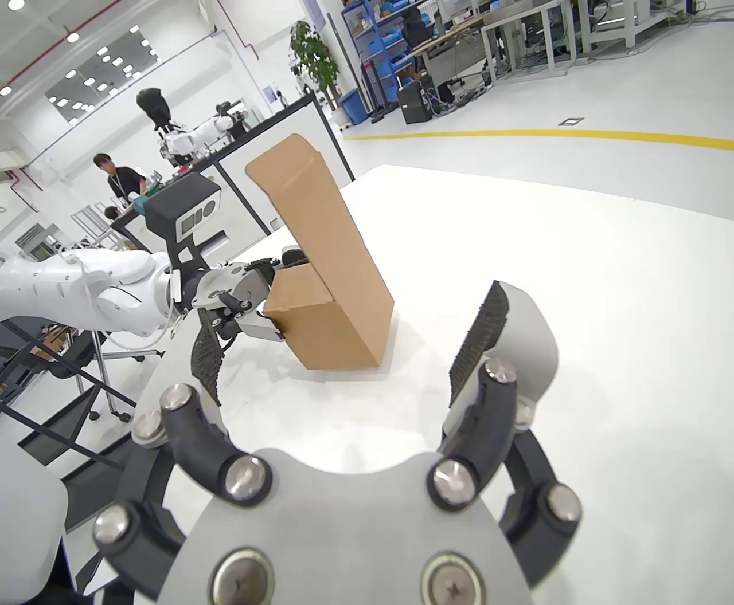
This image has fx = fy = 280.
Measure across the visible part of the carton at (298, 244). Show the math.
Actual size ≈ 18.3 cm
Opposite edges: (256, 157), (359, 369)
Size in the image = √((359 - 256)² + (369 - 157)²) = 236 px
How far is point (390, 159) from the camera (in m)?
3.12
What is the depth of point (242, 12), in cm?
448.5
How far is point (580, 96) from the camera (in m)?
2.07
